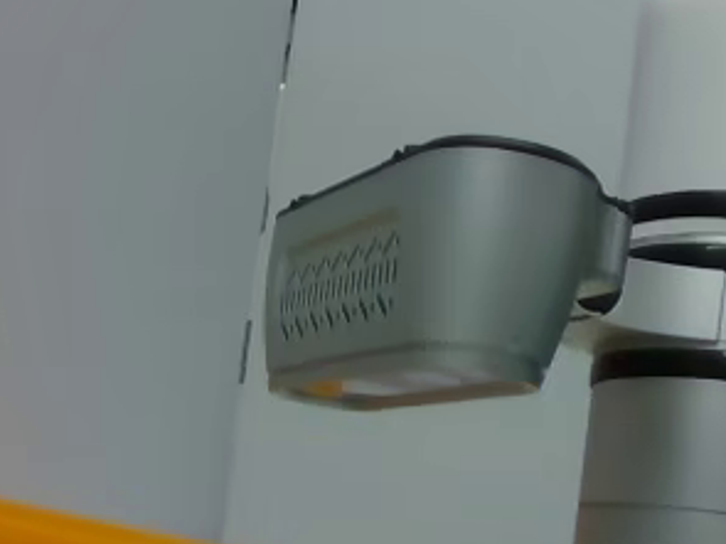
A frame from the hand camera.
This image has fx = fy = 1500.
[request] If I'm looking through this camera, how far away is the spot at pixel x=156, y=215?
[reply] 33.2 inches
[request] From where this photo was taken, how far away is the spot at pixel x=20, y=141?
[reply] 28.1 inches
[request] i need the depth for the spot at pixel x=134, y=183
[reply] 32.1 inches
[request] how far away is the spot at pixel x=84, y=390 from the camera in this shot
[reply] 31.4 inches
